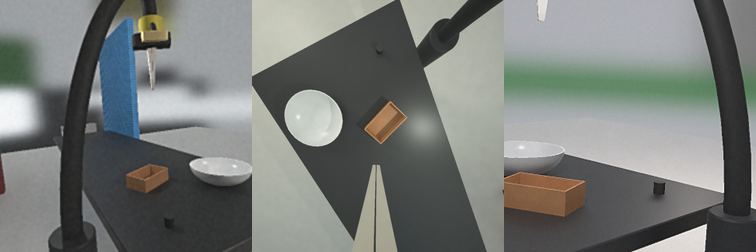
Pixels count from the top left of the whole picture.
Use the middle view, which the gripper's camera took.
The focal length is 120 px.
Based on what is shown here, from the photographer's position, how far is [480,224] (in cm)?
136.9

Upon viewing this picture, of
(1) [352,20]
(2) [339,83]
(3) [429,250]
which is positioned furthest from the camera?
(1) [352,20]

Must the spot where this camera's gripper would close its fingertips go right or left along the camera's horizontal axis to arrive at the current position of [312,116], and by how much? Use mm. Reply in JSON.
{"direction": "left", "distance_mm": 230}

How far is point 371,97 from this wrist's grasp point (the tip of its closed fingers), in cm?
31.2

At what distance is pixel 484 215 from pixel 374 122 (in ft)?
6.002

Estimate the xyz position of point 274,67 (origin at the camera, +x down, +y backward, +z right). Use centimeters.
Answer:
(-19.2, -38.5, -33.5)

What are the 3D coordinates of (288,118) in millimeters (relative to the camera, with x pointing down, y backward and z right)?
(-25, -377, -286)

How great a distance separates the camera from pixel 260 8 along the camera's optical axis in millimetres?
901

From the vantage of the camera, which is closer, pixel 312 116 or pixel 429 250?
pixel 312 116

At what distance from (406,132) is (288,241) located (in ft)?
6.542

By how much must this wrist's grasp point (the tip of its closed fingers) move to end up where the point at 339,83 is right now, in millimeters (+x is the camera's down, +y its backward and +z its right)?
(-190, -264, -127)

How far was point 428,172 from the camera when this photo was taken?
473 millimetres

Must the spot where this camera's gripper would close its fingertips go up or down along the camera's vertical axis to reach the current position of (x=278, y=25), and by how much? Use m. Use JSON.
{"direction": "up", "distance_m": 0.833}

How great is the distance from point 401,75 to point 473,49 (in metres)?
1.027

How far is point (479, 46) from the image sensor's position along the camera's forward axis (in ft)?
3.199

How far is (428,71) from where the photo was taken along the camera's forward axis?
1.011 meters

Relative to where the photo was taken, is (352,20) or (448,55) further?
(448,55)

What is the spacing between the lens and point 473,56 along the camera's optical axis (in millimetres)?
991

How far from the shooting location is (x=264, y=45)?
3.128 feet

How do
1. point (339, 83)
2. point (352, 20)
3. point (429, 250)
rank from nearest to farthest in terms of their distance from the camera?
1. point (339, 83)
2. point (429, 250)
3. point (352, 20)

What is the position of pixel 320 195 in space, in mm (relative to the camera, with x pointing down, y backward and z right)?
(738, -1258, -609)

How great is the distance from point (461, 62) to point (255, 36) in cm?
168.7

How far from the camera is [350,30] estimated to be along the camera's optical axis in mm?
366

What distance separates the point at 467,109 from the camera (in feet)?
3.558

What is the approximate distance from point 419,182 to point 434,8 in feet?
4.095

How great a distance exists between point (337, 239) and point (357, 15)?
2.270 meters
